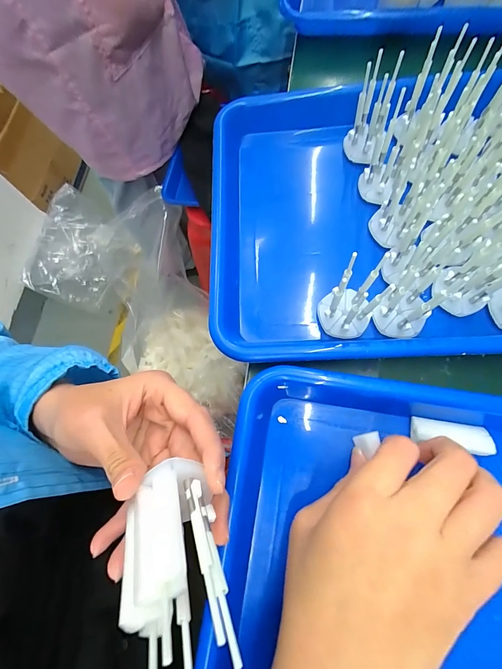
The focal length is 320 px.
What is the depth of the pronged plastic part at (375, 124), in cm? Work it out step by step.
Edges: (402, 50), (366, 165)
Actual size ≈ 9.8 cm
Size in the image = √((402 - 366)² + (165 - 50)²) = 121 px
Depth = focal length × actual size / size in the image = 320 × 9.8 / 121 = 25.9 cm
